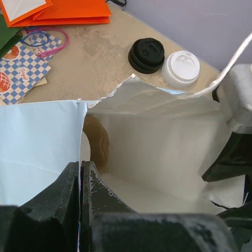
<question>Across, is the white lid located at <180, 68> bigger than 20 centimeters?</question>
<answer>No.</answer>
